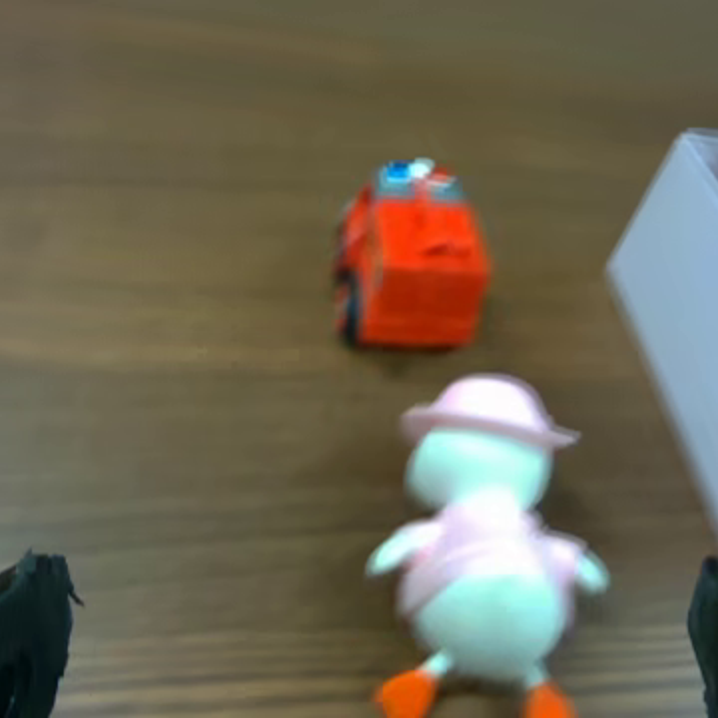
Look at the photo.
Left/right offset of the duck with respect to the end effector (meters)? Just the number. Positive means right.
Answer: 0.033
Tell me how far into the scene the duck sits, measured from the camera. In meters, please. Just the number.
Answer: 0.202
